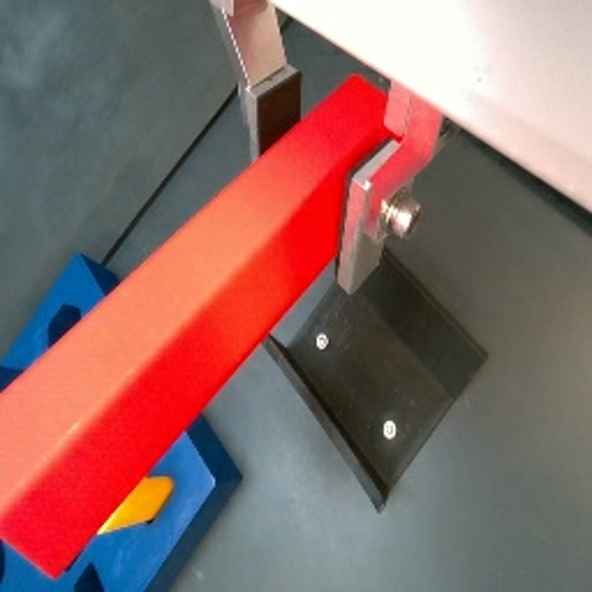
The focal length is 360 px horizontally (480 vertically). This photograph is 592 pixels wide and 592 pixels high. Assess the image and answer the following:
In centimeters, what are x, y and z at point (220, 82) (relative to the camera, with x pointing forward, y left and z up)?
(39.4, 7.5, 17.8)

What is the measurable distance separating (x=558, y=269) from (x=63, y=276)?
0.438m

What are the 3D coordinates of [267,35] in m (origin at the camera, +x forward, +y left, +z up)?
(0.133, 0.008, 0.073)

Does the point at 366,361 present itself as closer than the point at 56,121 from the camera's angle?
Yes

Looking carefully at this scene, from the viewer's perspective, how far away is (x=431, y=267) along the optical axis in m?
0.305

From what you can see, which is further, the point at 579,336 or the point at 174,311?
the point at 579,336

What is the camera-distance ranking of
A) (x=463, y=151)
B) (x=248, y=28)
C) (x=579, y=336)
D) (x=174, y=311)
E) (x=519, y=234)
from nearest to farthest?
(x=174, y=311) < (x=248, y=28) < (x=579, y=336) < (x=519, y=234) < (x=463, y=151)

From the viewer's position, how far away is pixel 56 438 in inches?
3.53

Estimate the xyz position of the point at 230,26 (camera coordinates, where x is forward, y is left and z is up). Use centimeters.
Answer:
(12.5, 2.1, 7.1)

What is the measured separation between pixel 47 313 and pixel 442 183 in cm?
38.3

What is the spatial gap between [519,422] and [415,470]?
0.079m

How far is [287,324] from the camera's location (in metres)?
0.331

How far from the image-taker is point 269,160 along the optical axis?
130 mm

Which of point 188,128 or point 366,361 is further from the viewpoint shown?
point 188,128

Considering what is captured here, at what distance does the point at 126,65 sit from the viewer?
36.3cm

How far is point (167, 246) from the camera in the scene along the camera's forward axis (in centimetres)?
11.5

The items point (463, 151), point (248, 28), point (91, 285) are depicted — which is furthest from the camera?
point (91, 285)

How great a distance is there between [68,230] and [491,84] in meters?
0.421

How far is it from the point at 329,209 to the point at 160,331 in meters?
0.068

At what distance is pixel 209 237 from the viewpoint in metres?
0.117

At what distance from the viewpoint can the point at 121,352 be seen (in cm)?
9.9

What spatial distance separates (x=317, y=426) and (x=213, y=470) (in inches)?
3.47

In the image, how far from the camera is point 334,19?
82mm
